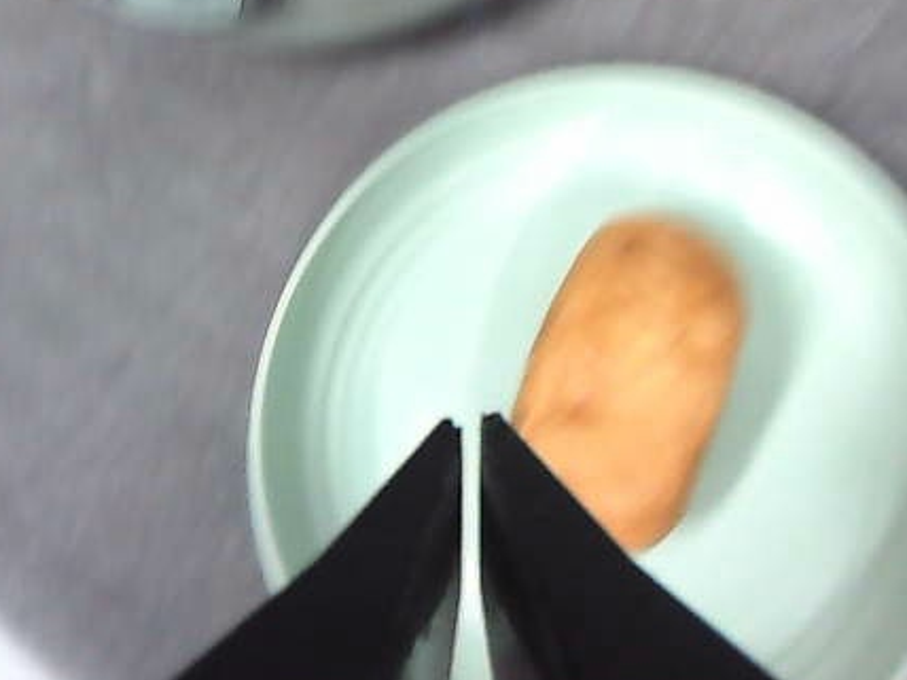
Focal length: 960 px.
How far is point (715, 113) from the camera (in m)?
0.291
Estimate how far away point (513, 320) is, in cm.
30.1
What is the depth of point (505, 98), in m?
0.302
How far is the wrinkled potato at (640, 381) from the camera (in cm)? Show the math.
True size ≈ 4.9 cm
Edges: (534, 343), (720, 410)
Size in the image = √((720 - 534)² + (410 - 343)²) = 198 px
Depth = focal length × true size / size in the image = 960 × 4.9 / 198 = 23.8 cm
